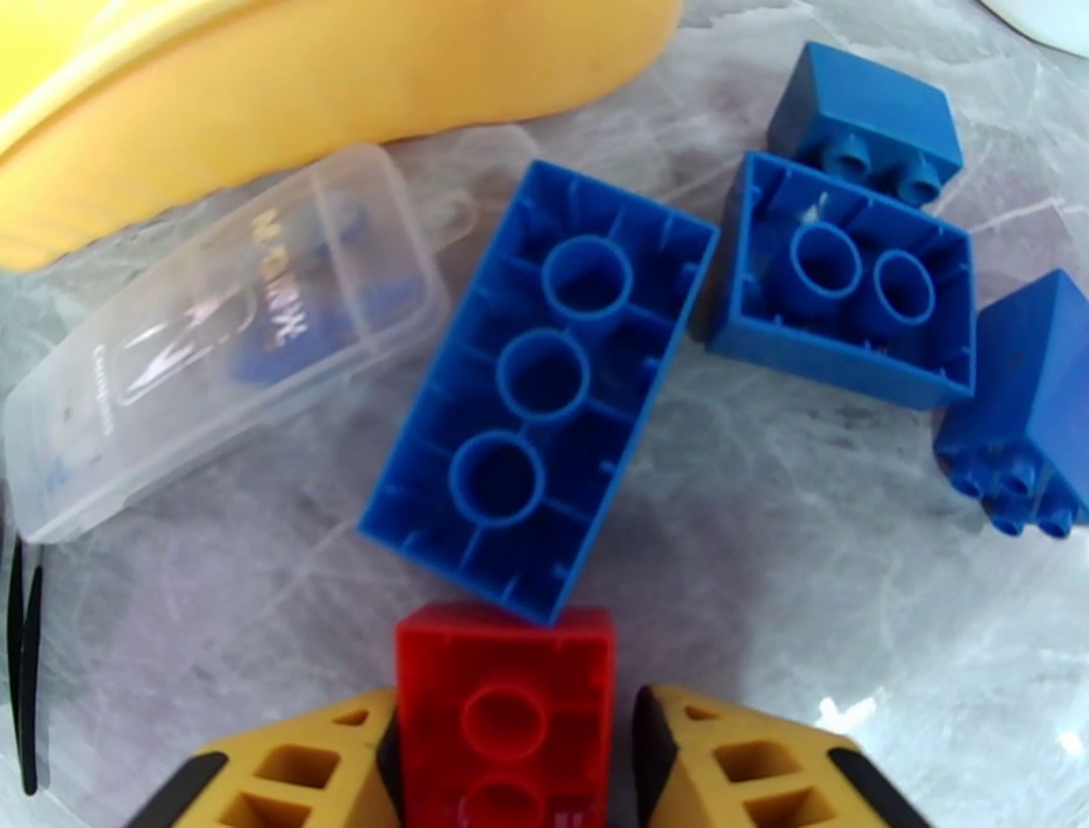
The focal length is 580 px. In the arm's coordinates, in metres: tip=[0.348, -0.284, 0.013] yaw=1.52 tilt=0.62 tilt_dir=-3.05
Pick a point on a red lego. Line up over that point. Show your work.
Red lego: pixel (504, 661)
Where the gripper would land: (543, 708)
Gap right in the image ~ -0.005 m
Gap up in the image ~ 0.013 m
Image right, in the arm's axes = (cos(yaw), sin(yaw)) = (cos(1.52), sin(1.52)) = (0.051, 0.999)
Image up, in the arm's axes = (-sin(yaw), cos(yaw)) = (-0.999, 0.051)
Move = gap right * image right + gap up * image up = -0.005 * (0.051, 0.999) + 0.013 * (-0.999, 0.051) = (-0.013, -0.004) m
Goal = tip + move = (0.348, -0.284) + (-0.013, -0.004) = (0.335, -0.288) m
Distance to move = sqrt((-0.013)**2 + (-0.004)**2) = 0.014 m
Lined up already (within 0.02 m)? 0.014 < 0.02, so yes
